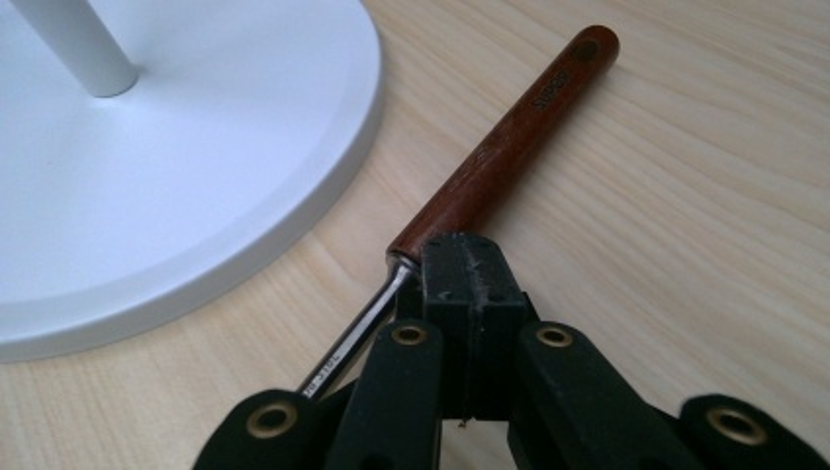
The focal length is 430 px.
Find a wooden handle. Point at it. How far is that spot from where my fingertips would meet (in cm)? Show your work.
Where the fingertips would meet: pixel (447, 267), depth ~ 11.2 cm
Wooden handle: pixel (457, 210), depth ~ 10.8 cm
Ahead = object depth - fingertip depth = 10.8 - 11.2 = -0.4 cm
Right of the fingertips ~ 0.2 cm
Down from the fingertips ~ -1.5 cm
Distance = sqrt(ahead**2 + right**2 + down**2) = sqrt((-0.4)**2 + 0.2**2 + (-1.5)**2) = 1.6 cm
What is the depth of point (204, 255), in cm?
12.1
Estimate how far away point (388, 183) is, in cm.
14.5
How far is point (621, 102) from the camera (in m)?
0.159
